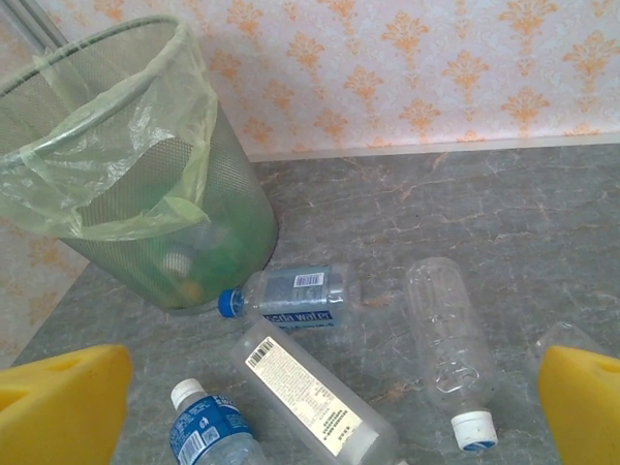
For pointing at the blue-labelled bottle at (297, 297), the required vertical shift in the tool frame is down.
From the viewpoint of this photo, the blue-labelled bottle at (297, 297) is 419 mm away.
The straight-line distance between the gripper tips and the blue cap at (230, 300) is 394 mm.
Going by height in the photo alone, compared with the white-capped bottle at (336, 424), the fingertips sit higher.
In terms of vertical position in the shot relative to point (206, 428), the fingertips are further up.
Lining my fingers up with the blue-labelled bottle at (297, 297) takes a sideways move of 40 mm to the left.
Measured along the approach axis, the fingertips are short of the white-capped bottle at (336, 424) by 146 mm.
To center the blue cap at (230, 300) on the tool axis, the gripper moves 120 mm to the left and 219 mm down.
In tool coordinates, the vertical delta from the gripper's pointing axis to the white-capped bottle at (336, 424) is 219 mm down.
